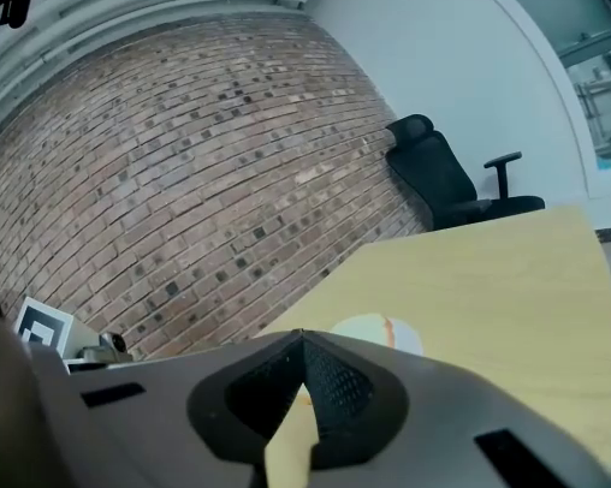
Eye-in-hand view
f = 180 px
Quick check: how far is pixel x=457, y=196 from pixel x=295, y=272 in mm?
1051

Quick check: how far is pixel x=190, y=240 from pixel x=276, y=316 in mm?
439

Quick check: how far is pixel x=421, y=230 from pixel x=390, y=219 in mm?
322

Estimate depth: pixel x=203, y=273. In mm, please.
603

Which is closer to where the photo was taken from, pixel x=421, y=230 or pixel x=295, y=272?
pixel x=295, y=272

